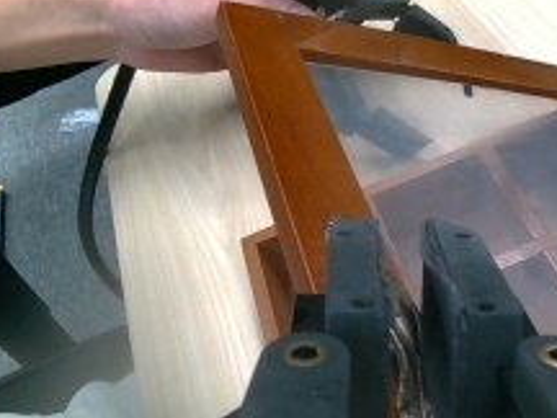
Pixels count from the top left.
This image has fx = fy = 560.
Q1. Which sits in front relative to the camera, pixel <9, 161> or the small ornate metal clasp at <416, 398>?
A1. The small ornate metal clasp at <416, 398> is closest.

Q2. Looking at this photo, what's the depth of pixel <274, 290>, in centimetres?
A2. I'd estimate 26.1 cm.

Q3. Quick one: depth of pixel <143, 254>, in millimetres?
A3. 374 mm from the camera.

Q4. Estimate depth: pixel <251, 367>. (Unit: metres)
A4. About 0.301 m.

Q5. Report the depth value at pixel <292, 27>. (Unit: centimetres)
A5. Close to 23.6 cm.

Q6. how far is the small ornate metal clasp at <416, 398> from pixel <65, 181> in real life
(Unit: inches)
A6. About 62.2 in.

